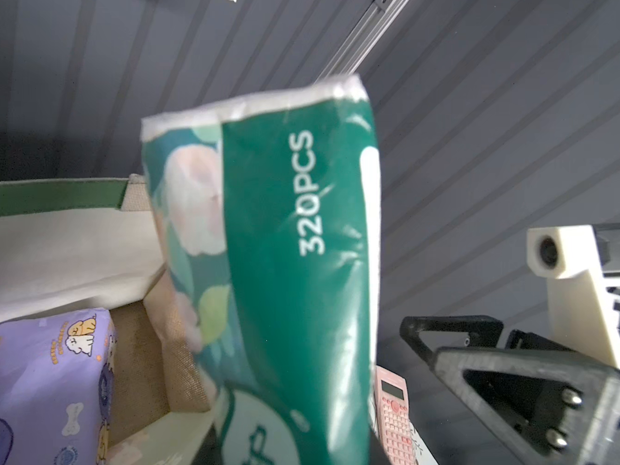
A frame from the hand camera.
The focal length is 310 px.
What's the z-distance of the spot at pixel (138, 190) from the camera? It's about 225 mm away.
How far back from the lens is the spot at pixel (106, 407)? Looks like 267 mm.
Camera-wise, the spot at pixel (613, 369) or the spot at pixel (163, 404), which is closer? The spot at pixel (613, 369) is closer.
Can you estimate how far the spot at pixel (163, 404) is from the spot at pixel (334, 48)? 588 mm or so.
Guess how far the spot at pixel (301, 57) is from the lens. It's 532 mm away.
